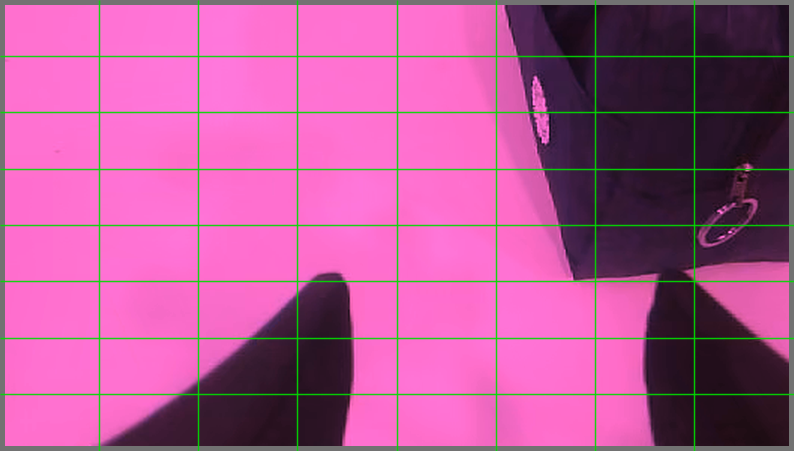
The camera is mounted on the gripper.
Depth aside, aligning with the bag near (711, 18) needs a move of three inches to the right and one inch up.
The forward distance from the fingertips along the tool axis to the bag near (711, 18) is six inches.
